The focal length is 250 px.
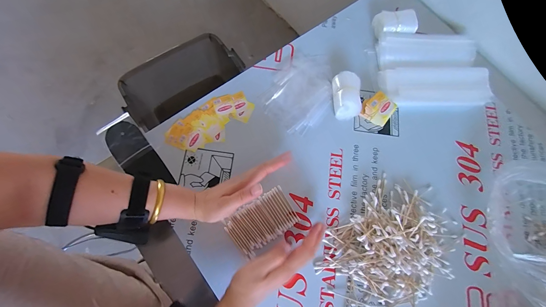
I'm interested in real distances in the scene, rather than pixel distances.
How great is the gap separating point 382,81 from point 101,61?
1.046 m

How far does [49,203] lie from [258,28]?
3.451 ft

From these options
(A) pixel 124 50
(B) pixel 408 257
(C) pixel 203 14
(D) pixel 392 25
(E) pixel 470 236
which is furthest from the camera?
(C) pixel 203 14

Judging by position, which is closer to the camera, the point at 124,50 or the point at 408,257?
the point at 408,257

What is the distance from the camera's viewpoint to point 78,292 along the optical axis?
0.335 meters

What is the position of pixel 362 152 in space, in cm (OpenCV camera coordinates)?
(17.0, -0.3, 48.3)

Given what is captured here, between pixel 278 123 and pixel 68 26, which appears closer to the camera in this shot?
pixel 278 123

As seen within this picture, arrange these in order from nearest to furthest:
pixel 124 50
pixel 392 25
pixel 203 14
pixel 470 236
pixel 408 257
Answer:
pixel 408 257 → pixel 470 236 → pixel 392 25 → pixel 124 50 → pixel 203 14

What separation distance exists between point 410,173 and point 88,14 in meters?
1.326

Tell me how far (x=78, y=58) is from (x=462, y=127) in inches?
51.75

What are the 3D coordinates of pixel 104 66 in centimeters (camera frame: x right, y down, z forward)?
(-65.5, -34.0, 99.0)

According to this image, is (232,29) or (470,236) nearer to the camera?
(470,236)

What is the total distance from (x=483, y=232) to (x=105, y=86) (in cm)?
120.7

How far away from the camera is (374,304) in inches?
16.08

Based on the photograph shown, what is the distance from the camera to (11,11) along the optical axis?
1091 mm

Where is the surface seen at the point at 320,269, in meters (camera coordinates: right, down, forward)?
(0.079, 0.192, 0.421)

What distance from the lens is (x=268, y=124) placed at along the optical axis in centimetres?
49.0

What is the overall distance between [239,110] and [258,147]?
85 mm

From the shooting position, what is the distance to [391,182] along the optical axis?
18.33 inches

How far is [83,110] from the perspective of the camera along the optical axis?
0.946 m

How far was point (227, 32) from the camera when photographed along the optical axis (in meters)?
1.134

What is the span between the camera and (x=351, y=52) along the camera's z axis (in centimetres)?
54.0

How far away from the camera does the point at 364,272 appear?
1.343ft
